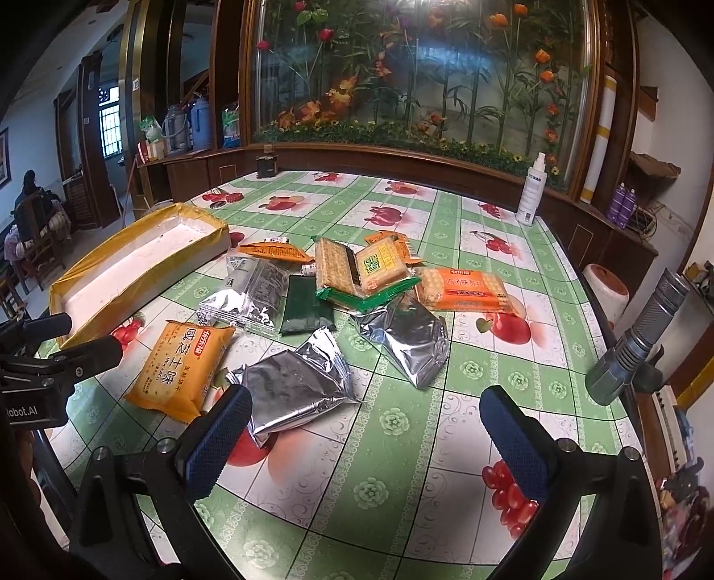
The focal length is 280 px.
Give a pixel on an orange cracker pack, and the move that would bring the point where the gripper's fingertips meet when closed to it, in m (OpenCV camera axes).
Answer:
(464,290), offset (0.107, -0.055, 0.153)

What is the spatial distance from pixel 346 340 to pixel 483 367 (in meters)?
0.127

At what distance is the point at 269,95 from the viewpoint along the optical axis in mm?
1125

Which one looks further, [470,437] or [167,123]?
[167,123]

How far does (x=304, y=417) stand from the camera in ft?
0.546

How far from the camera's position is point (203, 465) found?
62 mm

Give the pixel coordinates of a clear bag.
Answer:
(255,290)

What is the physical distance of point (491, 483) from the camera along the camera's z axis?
14.9 centimetres

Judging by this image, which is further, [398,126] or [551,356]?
[398,126]

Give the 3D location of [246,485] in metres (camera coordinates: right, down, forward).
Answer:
(-0.077, 0.117, 0.141)

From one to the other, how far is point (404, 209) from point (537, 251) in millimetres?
267

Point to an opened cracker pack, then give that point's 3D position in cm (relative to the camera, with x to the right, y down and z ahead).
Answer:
(362, 270), at (-0.2, -3.9, 28.7)

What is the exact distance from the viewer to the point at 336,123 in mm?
1167

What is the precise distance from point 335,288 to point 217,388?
0.138 metres

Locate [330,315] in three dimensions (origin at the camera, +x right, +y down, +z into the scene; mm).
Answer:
(-32, 8, 256)

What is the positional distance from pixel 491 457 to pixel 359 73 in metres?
1.468

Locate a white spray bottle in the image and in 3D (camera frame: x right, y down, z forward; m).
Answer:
(532,190), at (0.360, -0.251, 0.469)

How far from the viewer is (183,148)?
49.83 inches

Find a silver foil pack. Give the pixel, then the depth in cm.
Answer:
[297,386], 17.9 cm

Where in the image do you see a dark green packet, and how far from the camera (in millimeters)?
(306, 306), 264 millimeters

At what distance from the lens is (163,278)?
10.61 inches

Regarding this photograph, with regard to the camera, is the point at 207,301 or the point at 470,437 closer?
the point at 470,437

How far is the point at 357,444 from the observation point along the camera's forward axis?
173 millimetres
